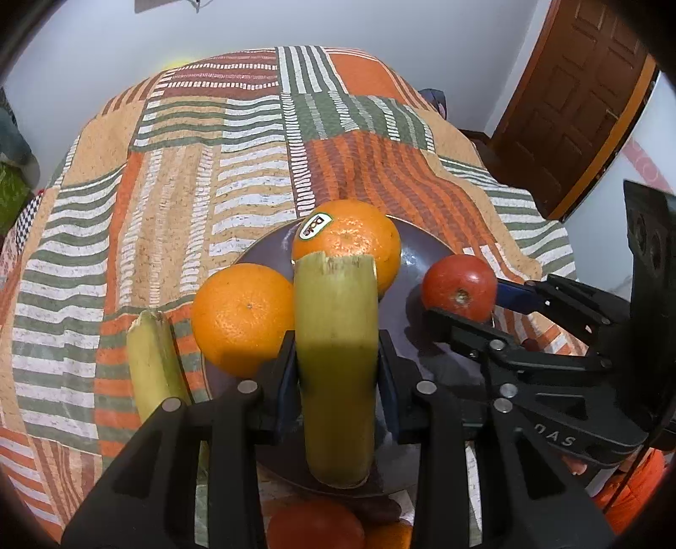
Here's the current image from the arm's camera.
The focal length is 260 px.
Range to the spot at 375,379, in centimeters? Roughly 9.6 cm from the viewpoint.
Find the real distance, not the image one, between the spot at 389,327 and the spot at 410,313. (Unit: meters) Estimated: 0.019 m.
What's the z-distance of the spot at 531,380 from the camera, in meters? Around 0.084 m.
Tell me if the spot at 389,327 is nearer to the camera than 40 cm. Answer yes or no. yes
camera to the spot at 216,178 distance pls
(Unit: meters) Estimated at 0.231 m.
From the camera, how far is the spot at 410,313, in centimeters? It's about 17.3 cm away.
